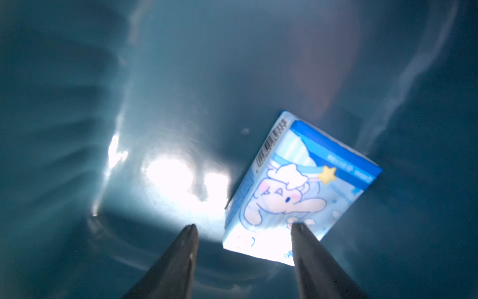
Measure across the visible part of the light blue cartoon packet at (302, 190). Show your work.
Real span ≈ 7.4 cm
Endpoints: (264, 258), (333, 138)
Apparent span = √((333 - 264)² + (258 - 138)²) = 138 px
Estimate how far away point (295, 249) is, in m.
0.090
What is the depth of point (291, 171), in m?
0.080
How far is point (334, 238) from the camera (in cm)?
10.0
